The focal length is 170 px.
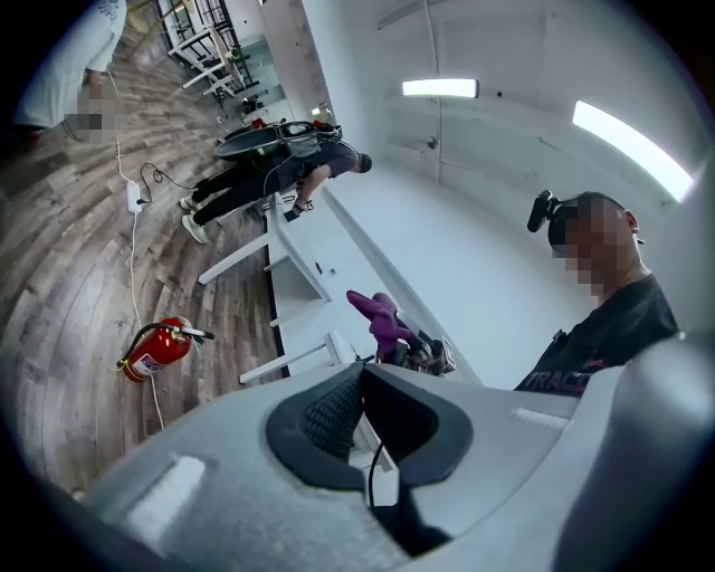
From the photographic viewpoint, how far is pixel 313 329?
1636 mm

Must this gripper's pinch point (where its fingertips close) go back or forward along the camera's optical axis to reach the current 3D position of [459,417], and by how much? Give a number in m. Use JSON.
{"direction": "back", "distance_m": 0.060}

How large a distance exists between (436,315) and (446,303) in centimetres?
15.1

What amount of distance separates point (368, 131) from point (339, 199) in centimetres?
173.2

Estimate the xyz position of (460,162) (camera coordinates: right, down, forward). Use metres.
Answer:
(1.399, -1.678, 1.859)

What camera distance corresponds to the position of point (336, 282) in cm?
189.0

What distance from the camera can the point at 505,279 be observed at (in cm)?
133.3

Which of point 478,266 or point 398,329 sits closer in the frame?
point 398,329

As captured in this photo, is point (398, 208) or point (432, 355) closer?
point (432, 355)

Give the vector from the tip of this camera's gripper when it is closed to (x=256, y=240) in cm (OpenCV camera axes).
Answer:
(-68.1, -32.6, 87.1)

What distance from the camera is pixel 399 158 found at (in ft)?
9.47

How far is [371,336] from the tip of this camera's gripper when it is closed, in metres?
1.44

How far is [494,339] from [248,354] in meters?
1.95

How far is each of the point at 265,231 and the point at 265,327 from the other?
224.5cm

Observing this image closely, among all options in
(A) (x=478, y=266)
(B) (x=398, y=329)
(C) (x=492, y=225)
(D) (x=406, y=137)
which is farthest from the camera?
(D) (x=406, y=137)

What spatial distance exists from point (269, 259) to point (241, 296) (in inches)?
43.38

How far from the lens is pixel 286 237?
1039 mm

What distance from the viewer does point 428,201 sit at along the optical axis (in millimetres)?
2169

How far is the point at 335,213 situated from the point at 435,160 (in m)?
1.81

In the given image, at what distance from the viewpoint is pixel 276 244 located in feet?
8.46

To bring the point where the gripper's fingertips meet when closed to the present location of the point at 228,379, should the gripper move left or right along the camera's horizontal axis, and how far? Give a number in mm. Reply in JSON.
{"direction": "left", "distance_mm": 840}

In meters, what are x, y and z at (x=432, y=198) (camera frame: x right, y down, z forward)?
(1.051, -1.226, 2.198)

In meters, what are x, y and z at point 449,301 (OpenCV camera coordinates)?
(0.777, 0.160, 1.370)

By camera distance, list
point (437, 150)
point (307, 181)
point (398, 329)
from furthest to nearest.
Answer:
1. point (437, 150)
2. point (307, 181)
3. point (398, 329)

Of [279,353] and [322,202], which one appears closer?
[279,353]

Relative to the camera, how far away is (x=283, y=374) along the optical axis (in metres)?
1.41

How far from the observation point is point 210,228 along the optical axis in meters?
1.31
